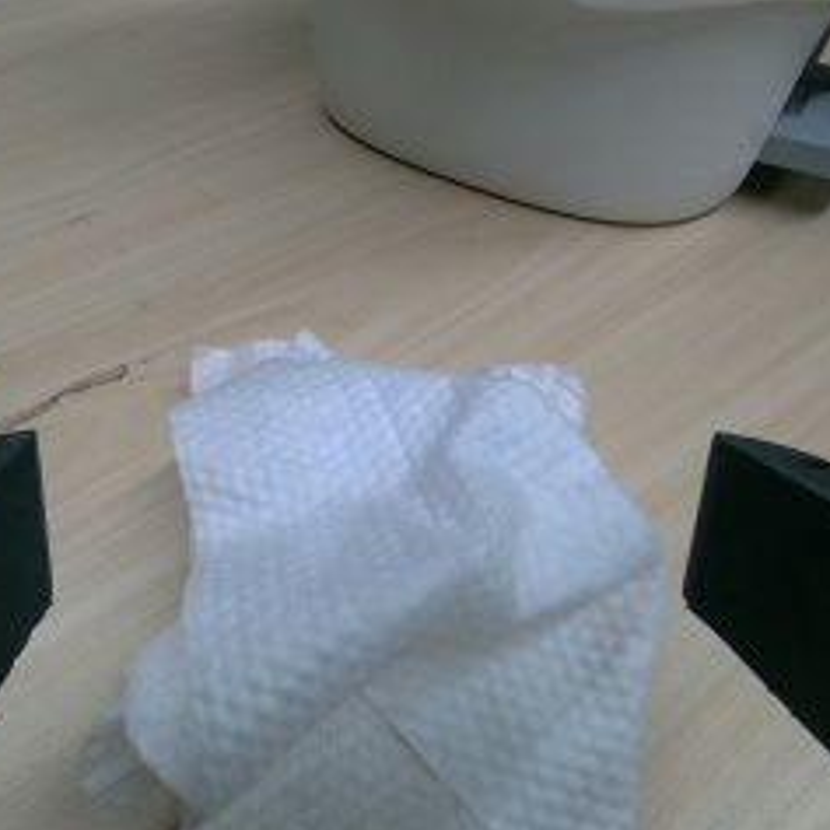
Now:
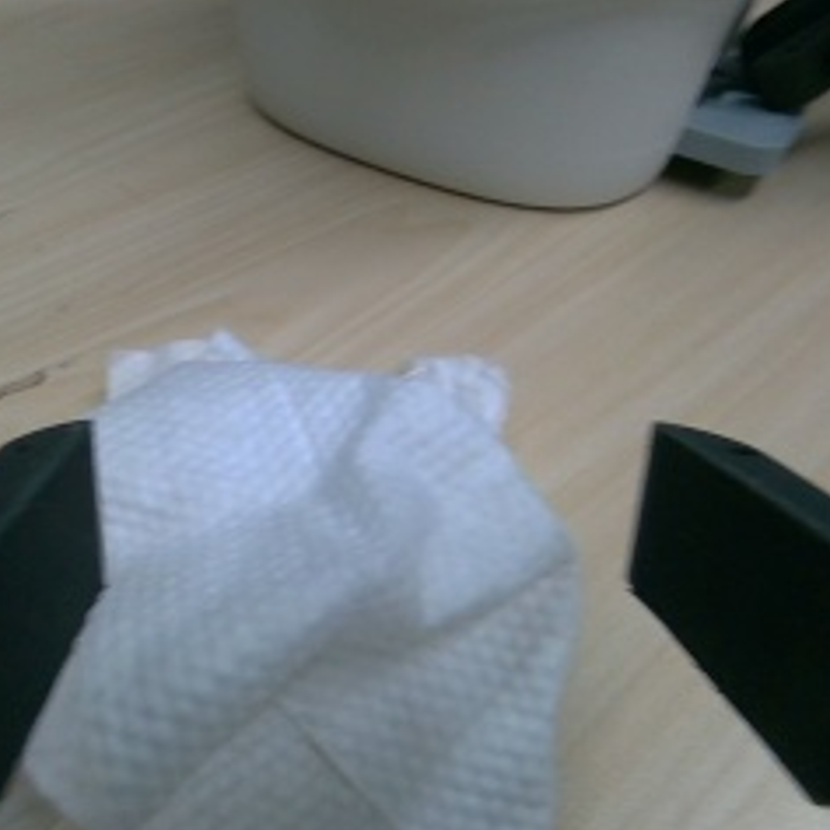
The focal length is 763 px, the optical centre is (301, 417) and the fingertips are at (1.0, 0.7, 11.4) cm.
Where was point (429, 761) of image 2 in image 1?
[512, 756]
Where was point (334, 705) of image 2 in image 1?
[418, 696]
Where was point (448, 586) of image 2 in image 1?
[540, 581]
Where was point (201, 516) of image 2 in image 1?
[293, 505]
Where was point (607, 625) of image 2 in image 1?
[687, 633]
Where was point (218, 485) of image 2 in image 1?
[310, 475]
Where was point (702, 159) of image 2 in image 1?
[787, 165]
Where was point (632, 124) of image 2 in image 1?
[710, 139]
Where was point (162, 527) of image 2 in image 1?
[255, 513]
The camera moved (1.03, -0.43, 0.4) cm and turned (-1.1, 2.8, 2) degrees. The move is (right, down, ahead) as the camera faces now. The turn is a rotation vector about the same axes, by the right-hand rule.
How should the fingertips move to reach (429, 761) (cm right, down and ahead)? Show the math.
In image 1: (512, 756)
Lens distortion: small
With the camera's turn undone = (512, 756) rotated by (1.1, -2.8, -2) degrees = (482, 728)
Parallax in x = 482 - 429 = 53 px
Pixels from centre = 482 - 301 = 181 px
Depth = (focal length · move right - pixels from centre · move ahead) / parallax = (763 · 1.03 - 181 · 0.4) / 53 = (785.89 - 72.4) / 53 = 713.49 / 53 = 13.5 cm
Right of the camera = (x - centre x) · depth / focal length = (429 - 301) · 13.5 / 763 = 2.3 cm
Down from the camera = (y - centre y) · depth / focal length = (761 - 417) · 13.5 / 763 = 6.1 cm
From the fingertips = (right, down, depth) - fingertips = (2.3, 6.1, 13.5) - (1.0, 0.7, 11.4) = (1.3, 5.4, 2.1) cm
If I closed now, would that point be between the fingertips? no
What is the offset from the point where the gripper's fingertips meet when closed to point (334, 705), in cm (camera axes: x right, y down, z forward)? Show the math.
In image 1: (418, 696)
Lens distortion: small
With the camera's turn undone = (418, 696) rotated by (1.1, -2.8, -2) degrees = (389, 674)
Parallax in x = 389 - 334 = 55 px
Pixels from centre = 389 - 301 = 88 px
Depth = (focal length · move right - pixels from centre · move ahead) / parallax = (763 · 1.03 - 88 · 0.4) / 55 = (785.89 - 35.2) / 55 = 750.69 / 55 = 13.6 cm
Right of the camera = (x - centre x) · depth / focal length = (334 - 301) · 13.6 / 763 = 0.6 cm
Down from the camera = (y - centre y) · depth / focal length = (705 - 417) · 13.6 / 763 = 5.1 cm
From the fingertips = (right, down, depth) - fingertips = (0.6, 5.1, 13.6) - (1.0, 0.7, 11.4) = (-0.4, 4.4, 2.2) cm
If I closed now, would that point be between the fingertips? no
